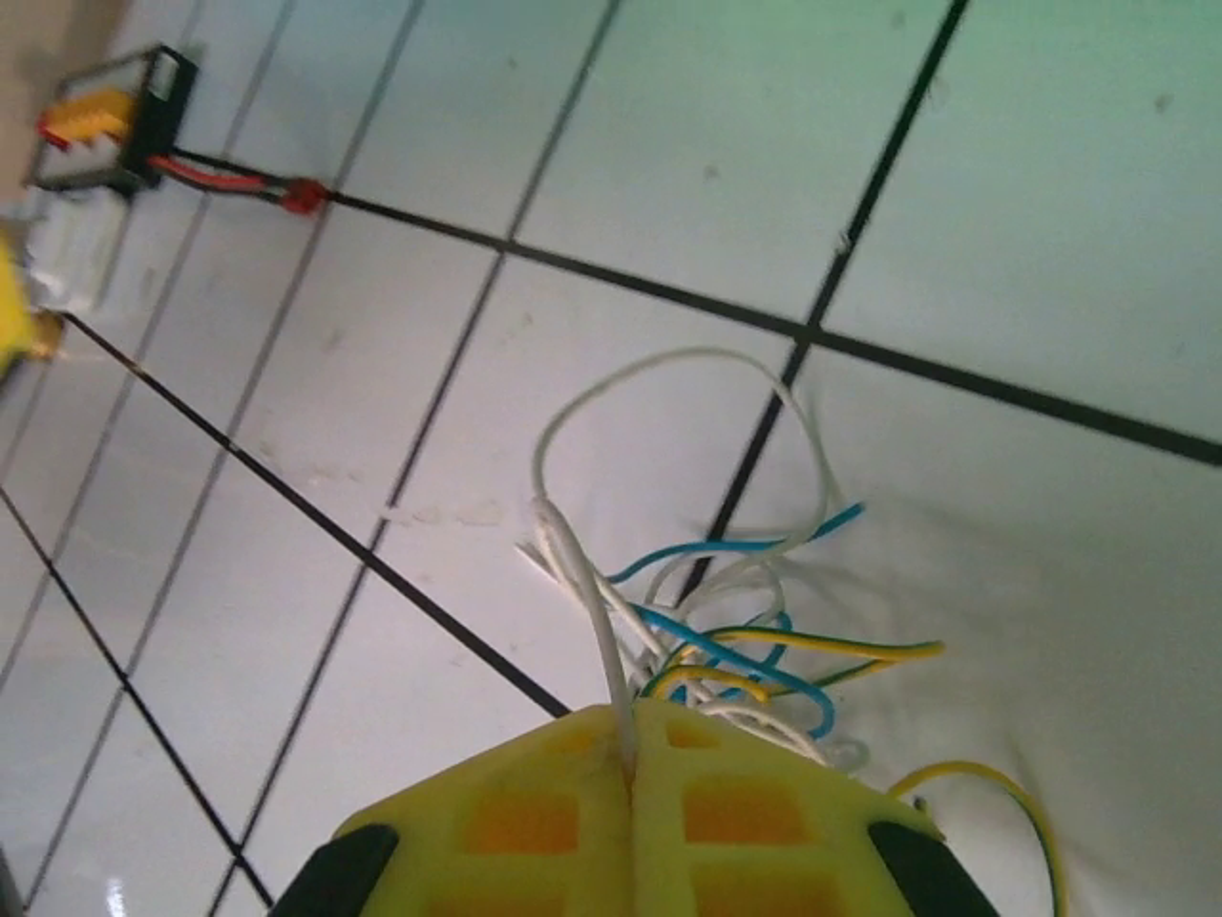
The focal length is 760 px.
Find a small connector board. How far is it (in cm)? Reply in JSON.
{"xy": [111, 119], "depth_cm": 36.4}
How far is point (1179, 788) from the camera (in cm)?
11.1
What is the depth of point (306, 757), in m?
0.219
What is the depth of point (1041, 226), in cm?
13.8
